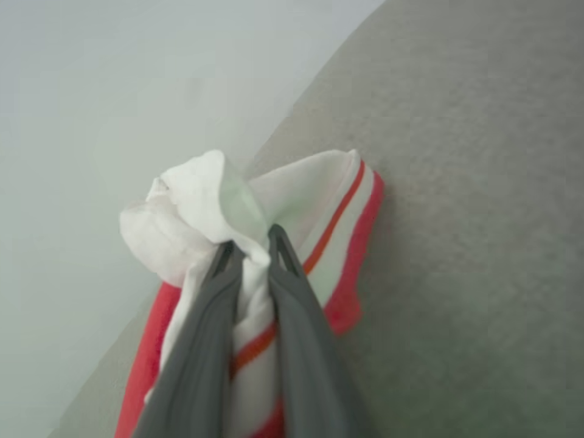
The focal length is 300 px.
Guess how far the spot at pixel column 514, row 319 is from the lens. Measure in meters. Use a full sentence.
Relative to the camera, the spot at pixel column 514, row 319 sits at a depth of 0.109 m.
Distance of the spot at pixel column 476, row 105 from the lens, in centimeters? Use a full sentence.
The camera sees the spot at pixel column 476, row 105 at a depth of 16.2 cm.
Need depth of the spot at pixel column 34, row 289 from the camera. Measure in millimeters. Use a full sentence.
From the lens, the spot at pixel column 34, row 289 is about 468 mm away.
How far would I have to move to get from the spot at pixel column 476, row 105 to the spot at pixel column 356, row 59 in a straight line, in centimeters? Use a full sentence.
The distance of the spot at pixel column 476, row 105 from the spot at pixel column 356, row 59 is about 14.1 cm.
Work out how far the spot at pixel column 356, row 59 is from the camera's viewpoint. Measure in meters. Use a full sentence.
In this image, the depth of the spot at pixel column 356, row 59 is roughly 0.270 m.
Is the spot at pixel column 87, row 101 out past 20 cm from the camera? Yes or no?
yes
